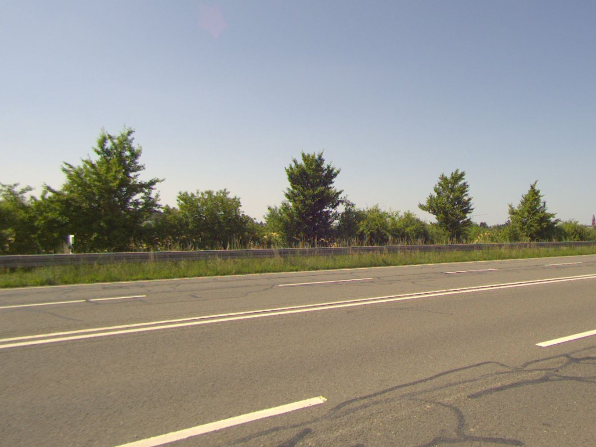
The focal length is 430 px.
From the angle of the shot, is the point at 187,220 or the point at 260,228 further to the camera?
the point at 260,228

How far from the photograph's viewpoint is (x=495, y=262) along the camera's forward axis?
16.4 m

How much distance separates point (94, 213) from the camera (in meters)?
18.4

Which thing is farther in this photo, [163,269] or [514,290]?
[163,269]

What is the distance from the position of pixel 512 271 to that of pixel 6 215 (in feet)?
59.4

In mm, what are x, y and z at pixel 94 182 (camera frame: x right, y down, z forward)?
(-7753, -1532, 17682)

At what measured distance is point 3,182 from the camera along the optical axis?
17524 millimetres

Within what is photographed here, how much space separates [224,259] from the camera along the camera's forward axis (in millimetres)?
15465

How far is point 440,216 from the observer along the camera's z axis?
2750 cm

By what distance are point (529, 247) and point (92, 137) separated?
71.5 feet

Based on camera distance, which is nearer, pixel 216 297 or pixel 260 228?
pixel 216 297

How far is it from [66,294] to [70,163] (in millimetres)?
10204

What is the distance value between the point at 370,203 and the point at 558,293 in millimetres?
16222

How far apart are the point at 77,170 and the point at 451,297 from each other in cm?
1548

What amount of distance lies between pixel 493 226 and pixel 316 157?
623 inches

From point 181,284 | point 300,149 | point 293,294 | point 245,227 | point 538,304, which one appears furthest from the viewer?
point 300,149

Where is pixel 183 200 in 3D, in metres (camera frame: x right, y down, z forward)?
(-5.16, -1.04, 20.49)

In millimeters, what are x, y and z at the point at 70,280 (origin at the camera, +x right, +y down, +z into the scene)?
(-6204, 1506, 12734)

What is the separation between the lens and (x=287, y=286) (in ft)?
33.1

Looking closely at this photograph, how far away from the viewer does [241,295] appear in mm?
8884

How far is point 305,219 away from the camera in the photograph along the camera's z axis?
22656mm

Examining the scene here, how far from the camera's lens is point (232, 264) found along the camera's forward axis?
48.9 feet

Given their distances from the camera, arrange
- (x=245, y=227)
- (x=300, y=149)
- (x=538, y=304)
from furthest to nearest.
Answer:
1. (x=300, y=149)
2. (x=245, y=227)
3. (x=538, y=304)
